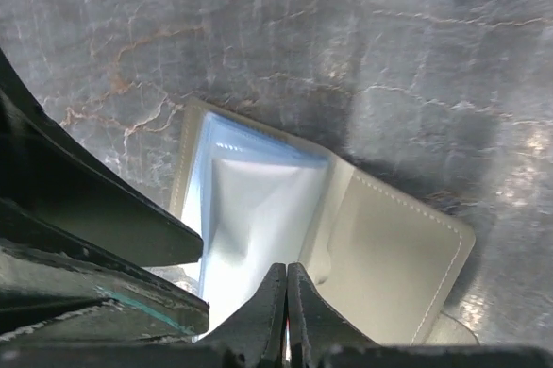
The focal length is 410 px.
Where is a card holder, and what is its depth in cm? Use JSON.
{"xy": [386, 247], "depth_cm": 19.6}
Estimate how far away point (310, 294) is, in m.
0.109
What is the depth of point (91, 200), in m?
0.153
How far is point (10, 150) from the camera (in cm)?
13.6
